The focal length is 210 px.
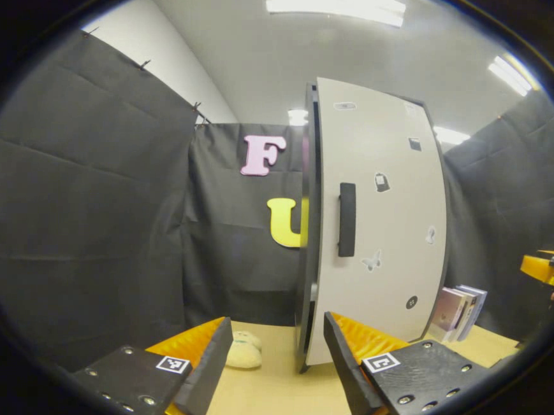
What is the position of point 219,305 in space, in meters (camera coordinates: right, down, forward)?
(-0.351, 0.689, 1.085)

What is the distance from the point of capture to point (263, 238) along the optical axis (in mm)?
1218

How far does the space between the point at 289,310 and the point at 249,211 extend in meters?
0.748

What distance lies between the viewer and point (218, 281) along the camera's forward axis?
3.687 feet

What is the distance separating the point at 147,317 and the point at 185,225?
0.699 m

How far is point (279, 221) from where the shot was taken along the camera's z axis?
127.4cm

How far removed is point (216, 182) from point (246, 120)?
2.966 m

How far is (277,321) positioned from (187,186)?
3.791 ft

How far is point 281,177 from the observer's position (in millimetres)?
1385

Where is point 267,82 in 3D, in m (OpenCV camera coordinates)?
(-0.134, -2.191, 2.584)

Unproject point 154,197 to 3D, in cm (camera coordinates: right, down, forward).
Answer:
(-68.1, -6.5, 98.9)

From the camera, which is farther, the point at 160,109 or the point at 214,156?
the point at 214,156

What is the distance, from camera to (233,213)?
1263mm

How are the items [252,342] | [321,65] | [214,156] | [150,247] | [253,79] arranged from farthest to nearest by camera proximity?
[253,79], [321,65], [214,156], [150,247], [252,342]

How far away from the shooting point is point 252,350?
0.527m

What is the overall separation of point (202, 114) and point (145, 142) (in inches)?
31.61

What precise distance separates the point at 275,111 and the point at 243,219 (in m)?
2.988

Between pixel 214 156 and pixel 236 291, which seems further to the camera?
pixel 214 156

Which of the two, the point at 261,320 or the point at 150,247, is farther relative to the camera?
the point at 261,320

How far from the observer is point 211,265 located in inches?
45.14

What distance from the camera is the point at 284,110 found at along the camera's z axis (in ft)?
10.870

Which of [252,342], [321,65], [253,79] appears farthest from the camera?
[253,79]

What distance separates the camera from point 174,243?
110.9 cm
